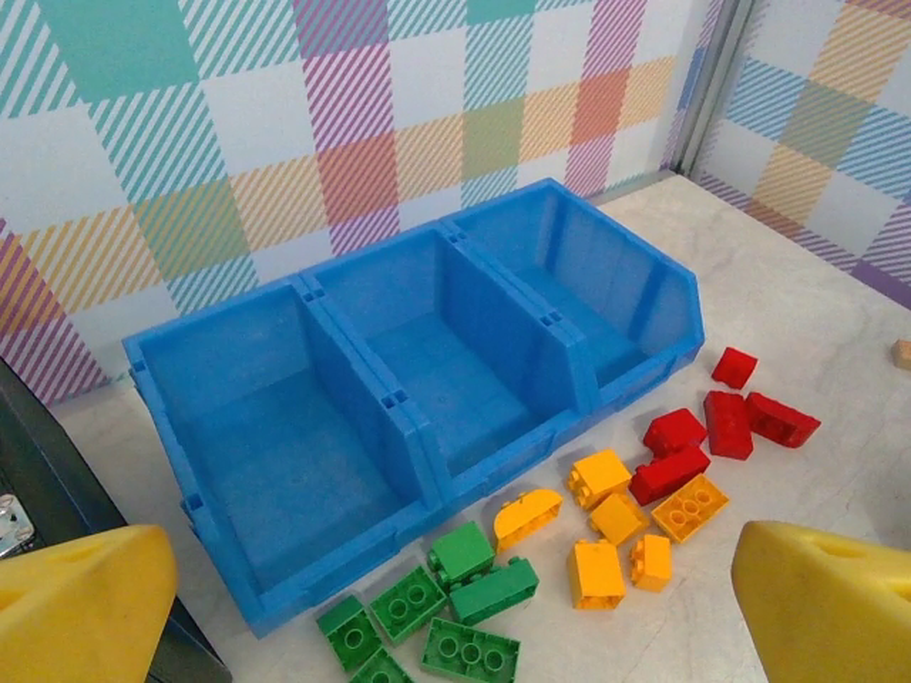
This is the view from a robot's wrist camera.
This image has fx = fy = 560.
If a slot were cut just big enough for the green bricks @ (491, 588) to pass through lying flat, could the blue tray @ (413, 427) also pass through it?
no

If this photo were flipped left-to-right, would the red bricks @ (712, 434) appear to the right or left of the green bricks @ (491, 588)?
left

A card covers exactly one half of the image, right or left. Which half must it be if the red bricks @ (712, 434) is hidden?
right

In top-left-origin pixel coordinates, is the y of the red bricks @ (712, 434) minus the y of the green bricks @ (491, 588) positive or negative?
negative

